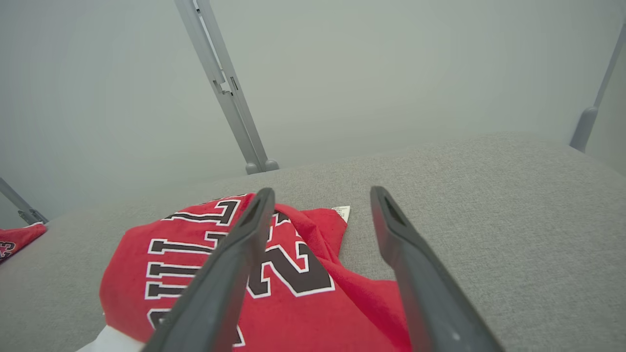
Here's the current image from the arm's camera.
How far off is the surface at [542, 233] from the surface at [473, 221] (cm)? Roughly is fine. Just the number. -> 6
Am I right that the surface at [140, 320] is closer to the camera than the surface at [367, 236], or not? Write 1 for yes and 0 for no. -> 1
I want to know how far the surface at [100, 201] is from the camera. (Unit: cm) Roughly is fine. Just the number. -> 92
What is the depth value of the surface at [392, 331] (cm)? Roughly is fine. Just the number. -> 17
